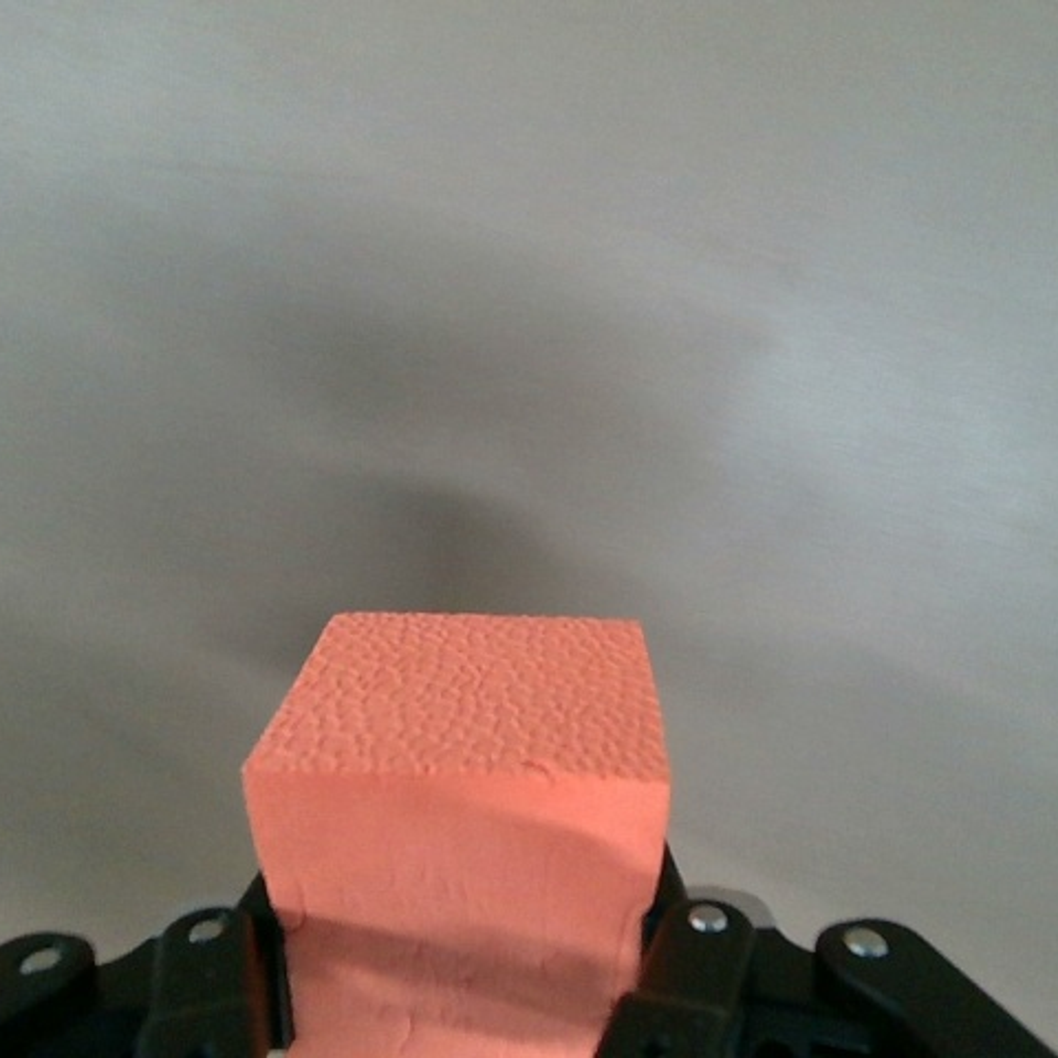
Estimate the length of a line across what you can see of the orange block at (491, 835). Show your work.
Real size ≈ 5.6 cm
Edge pixels: (254, 835), (664, 835)
Size in pixels = 664 − 254 = 410 px
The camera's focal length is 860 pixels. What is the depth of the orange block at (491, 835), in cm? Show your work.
Distance = focal length × real size / size in pixels = 860 × 5.6 / 410 = 11.7 cm
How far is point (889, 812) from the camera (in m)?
0.271
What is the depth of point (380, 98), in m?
0.250
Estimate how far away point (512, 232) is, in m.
0.252
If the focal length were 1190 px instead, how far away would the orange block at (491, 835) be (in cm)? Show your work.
Distance = focal length × real size / size in pixels = 1190 × 5.6 / 410 = 16.3 cm
